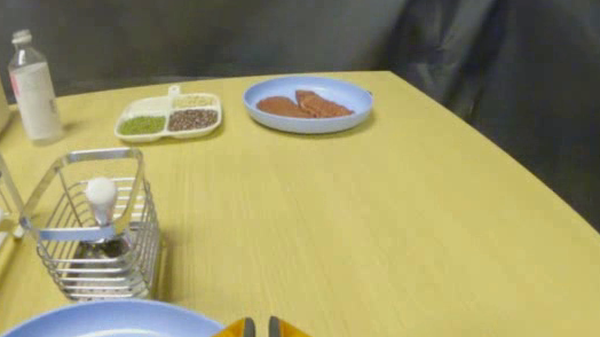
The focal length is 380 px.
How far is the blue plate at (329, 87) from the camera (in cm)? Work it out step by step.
Real size ≈ 20.0 cm
Opposite edges: (245, 104), (371, 104)
Size in the image = 371 − 245 = 126 px
Distance = focal length × real size ÷ size in the image = 380 × 20.0 ÷ 126 = 60.3 cm
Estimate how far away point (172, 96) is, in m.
0.623
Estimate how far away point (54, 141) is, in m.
0.517
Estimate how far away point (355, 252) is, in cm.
32.3
